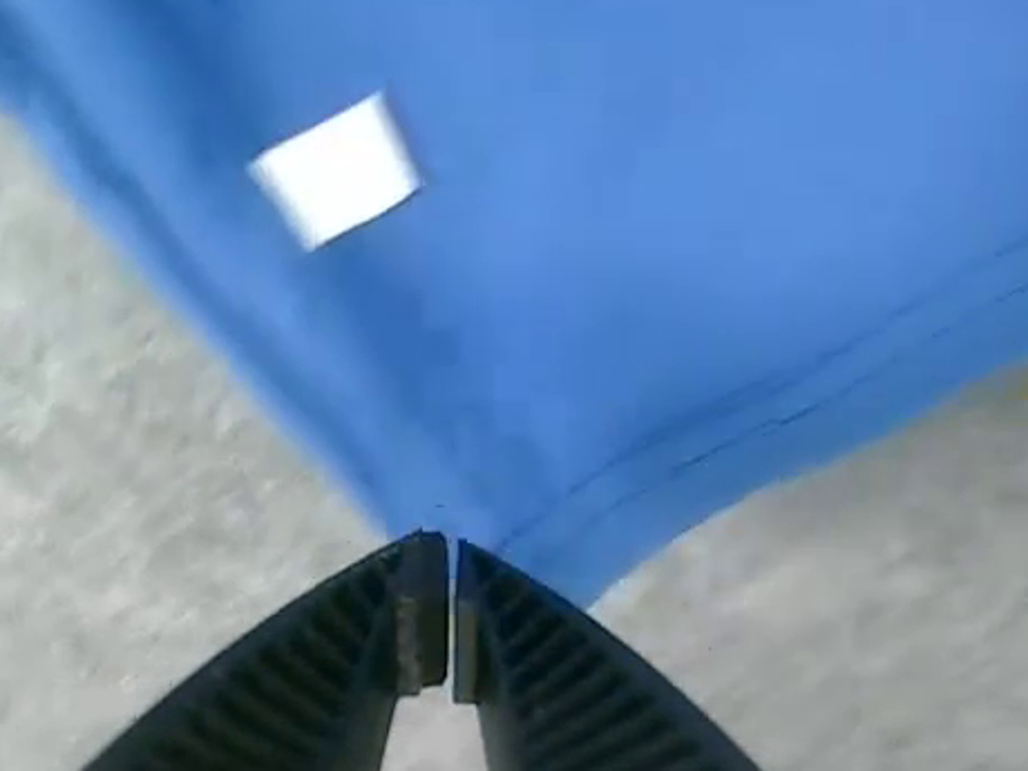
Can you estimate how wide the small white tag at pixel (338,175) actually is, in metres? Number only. 0.021
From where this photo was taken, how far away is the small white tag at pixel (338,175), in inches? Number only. 6.1
